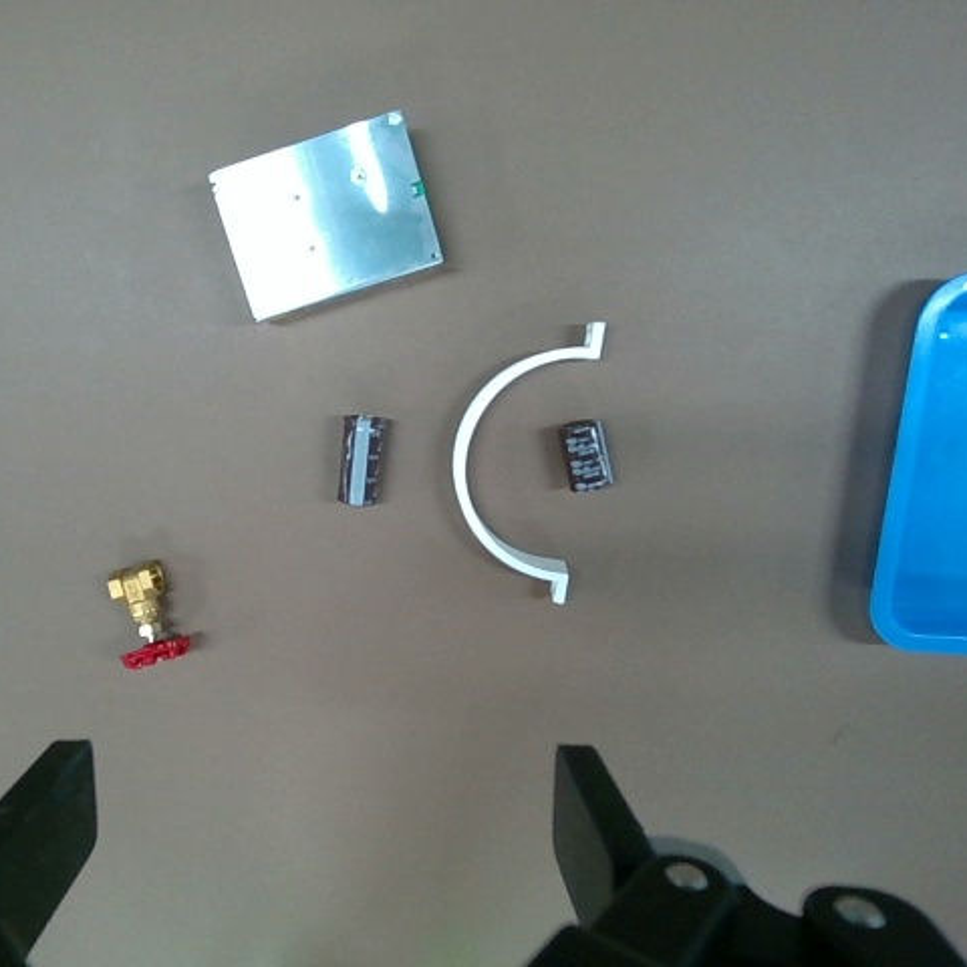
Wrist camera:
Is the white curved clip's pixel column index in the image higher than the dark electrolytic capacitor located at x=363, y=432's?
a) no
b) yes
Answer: b) yes
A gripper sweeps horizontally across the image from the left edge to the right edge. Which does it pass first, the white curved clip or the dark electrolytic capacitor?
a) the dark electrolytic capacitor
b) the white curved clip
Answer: a) the dark electrolytic capacitor
